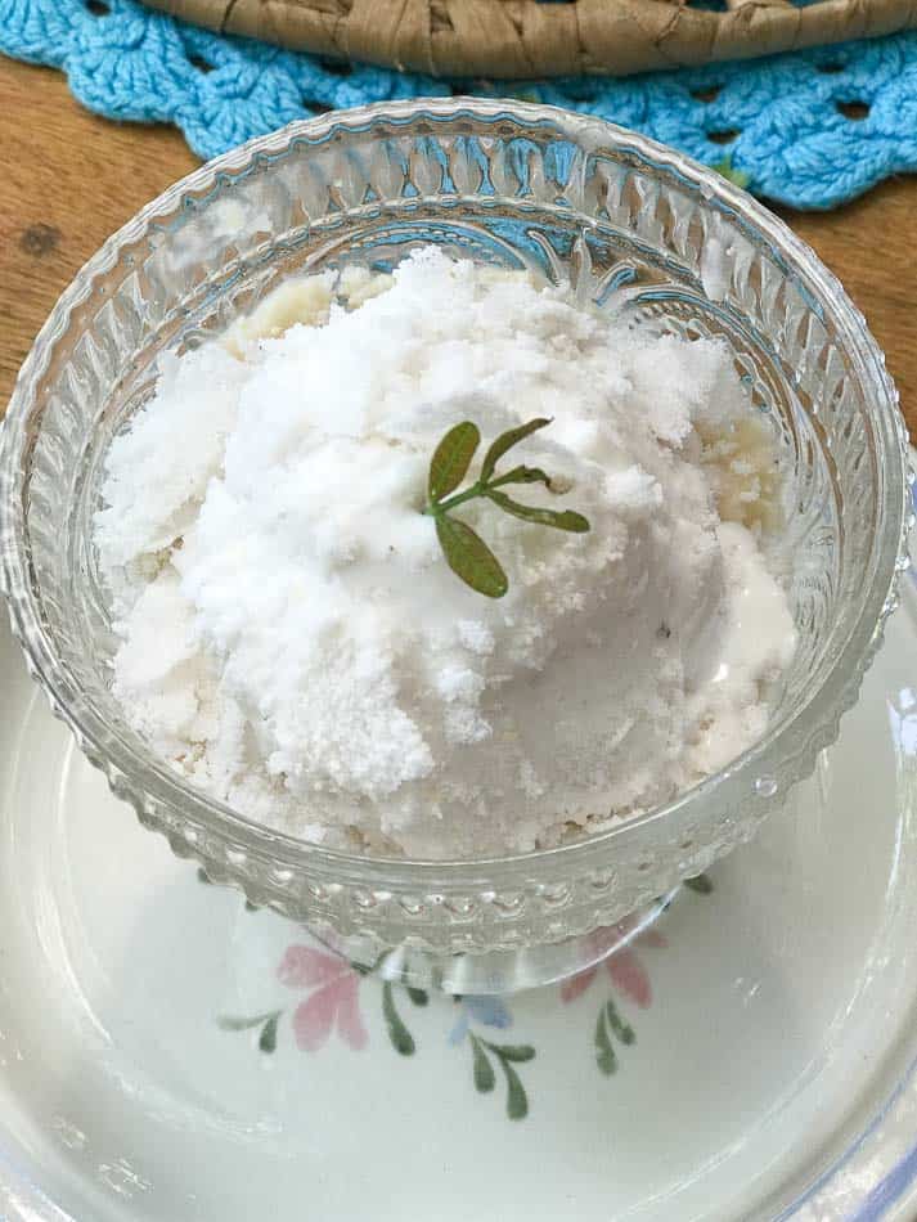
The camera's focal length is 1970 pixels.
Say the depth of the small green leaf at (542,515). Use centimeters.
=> Somewhere near 23.4 centimeters.
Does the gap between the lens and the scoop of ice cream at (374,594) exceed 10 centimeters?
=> yes
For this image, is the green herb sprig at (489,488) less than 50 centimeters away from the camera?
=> yes
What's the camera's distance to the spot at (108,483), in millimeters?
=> Estimated at 282 millimeters.
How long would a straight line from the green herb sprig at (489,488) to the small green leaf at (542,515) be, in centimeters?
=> roughly 0.7 centimeters
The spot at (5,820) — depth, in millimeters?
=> 311 millimeters or so.
